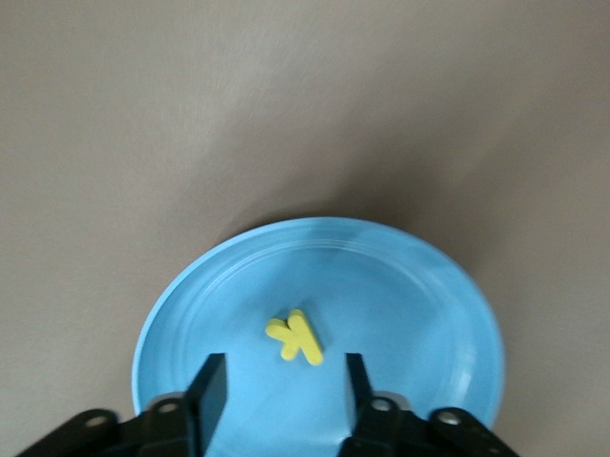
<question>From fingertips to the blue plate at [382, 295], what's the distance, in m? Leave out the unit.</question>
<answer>0.068</answer>
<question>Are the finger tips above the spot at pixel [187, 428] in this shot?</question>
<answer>yes</answer>
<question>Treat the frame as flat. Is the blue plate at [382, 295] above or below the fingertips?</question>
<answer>above</answer>
